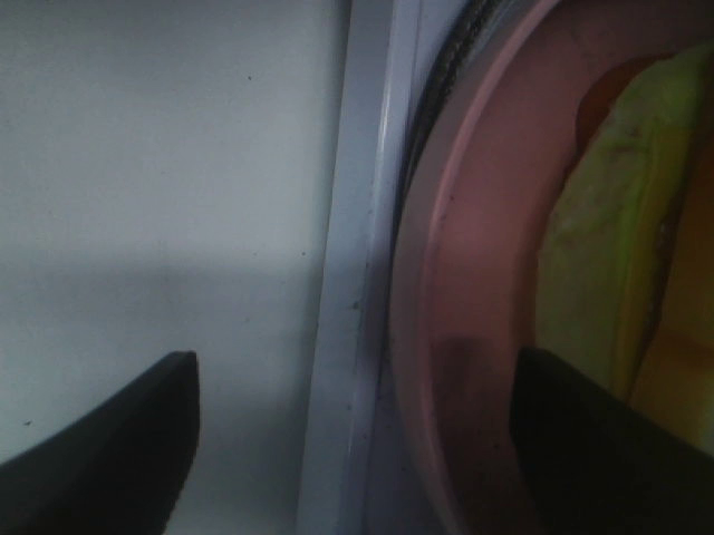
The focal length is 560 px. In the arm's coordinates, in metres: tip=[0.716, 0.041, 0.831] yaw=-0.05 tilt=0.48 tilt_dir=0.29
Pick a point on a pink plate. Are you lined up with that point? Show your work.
Pink plate: at (499, 151)
Going straight down, the gripper lands at: (247, 289)
Error right in the picture ≈ 0.064 m
Error up in the picture ≈ 0.049 m
Picture right, in the arm's axes = (cos(yaw), sin(yaw)) = (cos(-0.05), sin(-0.05)) = (0.999, -0.050)
Picture up, in the arm's axes = (-sin(yaw), cos(yaw)) = (0.050, 0.999)
Move = error right × picture right + error up × picture up = 0.064 × (0.999, -0.050) + 0.049 × (0.050, 0.999) = (0.066, 0.046) m
Goal = tip + move = (0.716, 0.041) + (0.066, 0.046) = (0.782, 0.087) m
Distance to move = √(0.066² + 0.046²) = 0.080 m
Lined up (within 0.02 m)? 0.080 ≥ 0.02, so no
